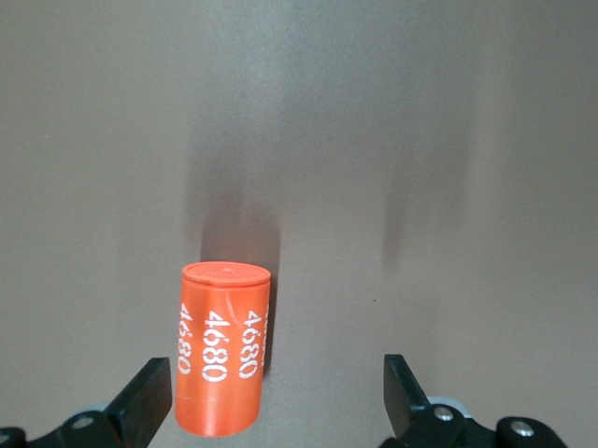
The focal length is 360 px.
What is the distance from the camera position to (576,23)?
0.198m

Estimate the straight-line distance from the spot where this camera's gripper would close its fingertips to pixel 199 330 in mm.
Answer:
40

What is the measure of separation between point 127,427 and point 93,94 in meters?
0.174

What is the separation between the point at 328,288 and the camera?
21.1cm

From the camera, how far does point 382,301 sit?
0.212 m

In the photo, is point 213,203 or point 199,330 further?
point 213,203

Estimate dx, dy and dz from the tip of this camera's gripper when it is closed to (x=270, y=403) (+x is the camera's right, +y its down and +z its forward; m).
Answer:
(-0.009, 0.044, 0.053)

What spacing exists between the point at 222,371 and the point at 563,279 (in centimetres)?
19.9

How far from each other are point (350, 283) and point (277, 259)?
0.146 feet

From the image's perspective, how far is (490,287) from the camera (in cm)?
21.1

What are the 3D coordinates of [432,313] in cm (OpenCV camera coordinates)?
(7.7, 5.0, 21.2)

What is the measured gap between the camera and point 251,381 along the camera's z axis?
0.178m

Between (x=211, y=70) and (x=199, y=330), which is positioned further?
(x=211, y=70)

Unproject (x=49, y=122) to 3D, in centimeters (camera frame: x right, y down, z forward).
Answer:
(-14.2, -5.9, 20.1)

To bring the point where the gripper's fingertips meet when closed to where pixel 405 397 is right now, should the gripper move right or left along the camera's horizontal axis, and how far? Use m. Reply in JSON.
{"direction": "right", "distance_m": 0.044}

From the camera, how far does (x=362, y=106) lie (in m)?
0.202

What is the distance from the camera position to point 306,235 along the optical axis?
0.683ft

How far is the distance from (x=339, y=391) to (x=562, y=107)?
208 mm

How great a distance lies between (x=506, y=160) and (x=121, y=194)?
22.1 cm

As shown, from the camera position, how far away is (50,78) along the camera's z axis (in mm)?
199

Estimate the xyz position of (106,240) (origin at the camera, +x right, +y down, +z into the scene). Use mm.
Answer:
(-113, 7, 208)

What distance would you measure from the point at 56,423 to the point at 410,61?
0.298 m

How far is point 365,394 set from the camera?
0.712 ft

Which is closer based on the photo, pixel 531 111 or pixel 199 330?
pixel 199 330

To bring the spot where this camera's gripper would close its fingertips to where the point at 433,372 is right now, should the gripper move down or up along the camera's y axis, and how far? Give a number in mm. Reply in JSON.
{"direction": "down", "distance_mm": 25}
